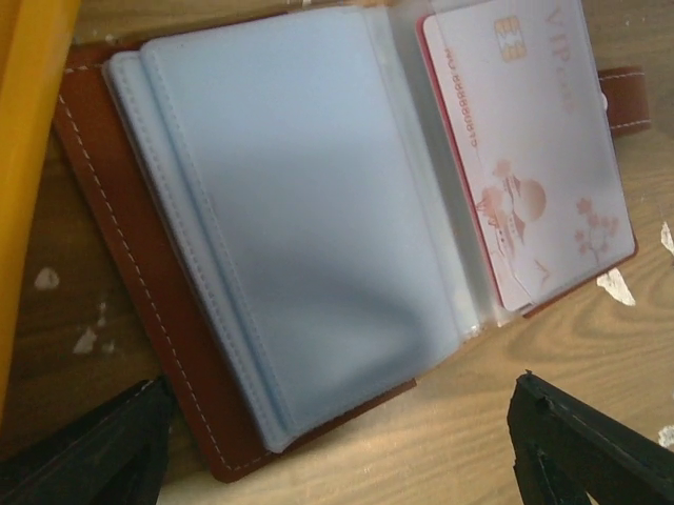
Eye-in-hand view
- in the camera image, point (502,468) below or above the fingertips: below
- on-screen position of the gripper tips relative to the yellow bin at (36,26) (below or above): below
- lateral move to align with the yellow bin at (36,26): 4.4 centimetres left
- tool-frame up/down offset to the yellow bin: 7.6 centimetres up
